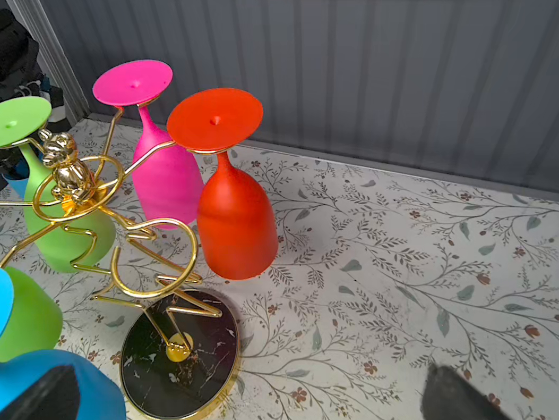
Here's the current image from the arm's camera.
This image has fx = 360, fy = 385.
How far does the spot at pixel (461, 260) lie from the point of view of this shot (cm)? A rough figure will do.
Somewhere near 54 cm.
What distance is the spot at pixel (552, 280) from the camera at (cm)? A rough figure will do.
Maybe 51 cm.
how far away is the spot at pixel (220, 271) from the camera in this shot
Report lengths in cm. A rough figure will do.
About 37 cm.
